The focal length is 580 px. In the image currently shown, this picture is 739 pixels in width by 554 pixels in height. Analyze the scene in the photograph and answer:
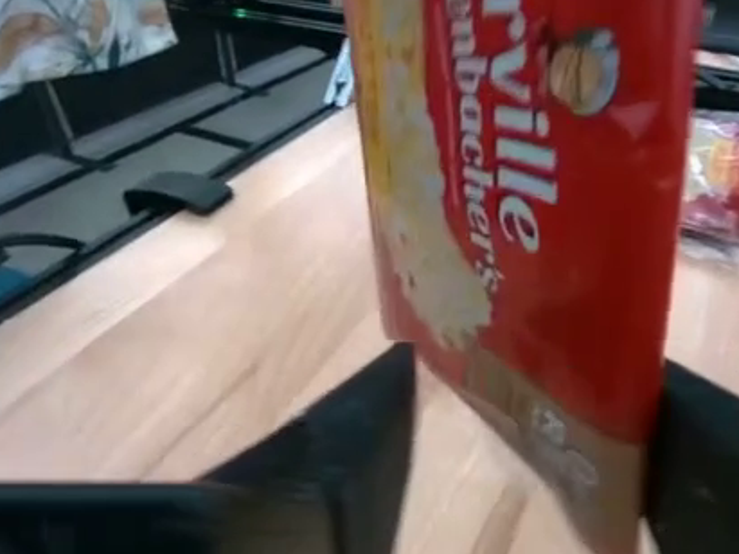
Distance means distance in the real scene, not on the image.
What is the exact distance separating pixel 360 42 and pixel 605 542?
0.095 metres

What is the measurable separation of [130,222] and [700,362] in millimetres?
293

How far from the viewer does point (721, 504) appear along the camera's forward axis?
0.211 feet

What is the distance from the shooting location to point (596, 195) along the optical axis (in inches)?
2.65

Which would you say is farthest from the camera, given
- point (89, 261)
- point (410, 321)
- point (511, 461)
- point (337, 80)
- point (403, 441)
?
point (337, 80)

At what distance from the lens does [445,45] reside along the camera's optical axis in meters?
0.083

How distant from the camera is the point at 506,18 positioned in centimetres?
7.1

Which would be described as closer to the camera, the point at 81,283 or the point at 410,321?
the point at 410,321

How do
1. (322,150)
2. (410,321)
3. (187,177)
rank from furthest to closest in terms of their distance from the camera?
(322,150) > (187,177) > (410,321)

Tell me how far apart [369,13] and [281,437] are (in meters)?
0.070

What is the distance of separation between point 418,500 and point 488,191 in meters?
0.133

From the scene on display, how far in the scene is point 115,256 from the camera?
12.18 inches

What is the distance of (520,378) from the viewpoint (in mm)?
94

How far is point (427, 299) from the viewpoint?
0.368 feet

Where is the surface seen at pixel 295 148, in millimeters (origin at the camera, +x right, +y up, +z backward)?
(-47, 85, -395)

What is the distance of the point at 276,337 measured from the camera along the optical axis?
0.254m

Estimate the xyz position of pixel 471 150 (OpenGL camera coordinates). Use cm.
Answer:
(1.5, 1.9, -8.5)

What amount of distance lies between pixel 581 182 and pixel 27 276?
29.0 cm

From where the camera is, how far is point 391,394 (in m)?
0.082

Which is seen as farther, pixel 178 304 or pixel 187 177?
pixel 187 177

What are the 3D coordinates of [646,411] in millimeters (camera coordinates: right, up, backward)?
(40, -20, -81)

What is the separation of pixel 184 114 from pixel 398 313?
8.496 feet
